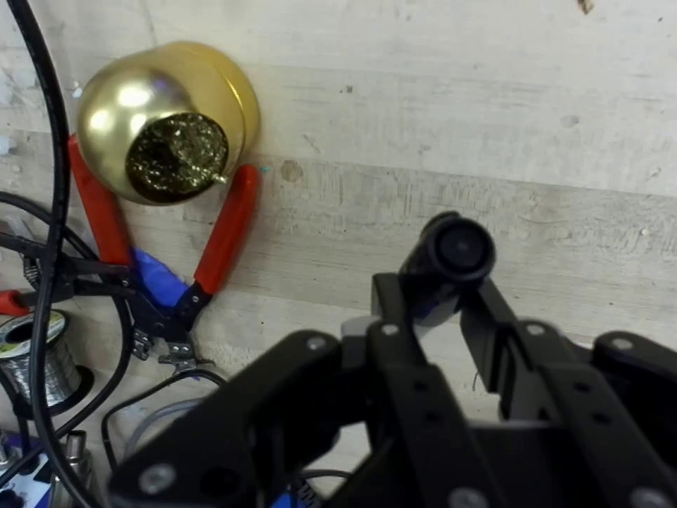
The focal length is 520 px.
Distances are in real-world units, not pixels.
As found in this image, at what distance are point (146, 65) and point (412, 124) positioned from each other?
0.122 m

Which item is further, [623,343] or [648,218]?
[648,218]

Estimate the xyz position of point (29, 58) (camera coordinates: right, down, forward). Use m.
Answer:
(-0.164, -0.104, 0.277)

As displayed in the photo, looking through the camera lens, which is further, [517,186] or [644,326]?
[644,326]

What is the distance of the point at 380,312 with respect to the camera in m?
0.148

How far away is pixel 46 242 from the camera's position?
12.26 inches

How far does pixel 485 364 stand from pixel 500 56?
5.85 inches

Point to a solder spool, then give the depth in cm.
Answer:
[59,377], 35.6 cm

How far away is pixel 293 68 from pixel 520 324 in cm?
17.5

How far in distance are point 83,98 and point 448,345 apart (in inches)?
9.10

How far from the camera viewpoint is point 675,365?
0.111 m

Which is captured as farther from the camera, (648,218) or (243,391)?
(648,218)

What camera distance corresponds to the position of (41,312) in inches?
12.39

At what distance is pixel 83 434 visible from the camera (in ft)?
1.226

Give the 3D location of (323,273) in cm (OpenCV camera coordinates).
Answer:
(-0.9, 1.1, 30.5)

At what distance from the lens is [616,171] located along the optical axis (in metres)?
0.242

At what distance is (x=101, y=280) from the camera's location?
33.4 cm

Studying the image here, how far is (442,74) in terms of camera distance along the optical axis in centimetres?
23.7

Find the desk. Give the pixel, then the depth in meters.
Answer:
[520,141], 0.244 meters
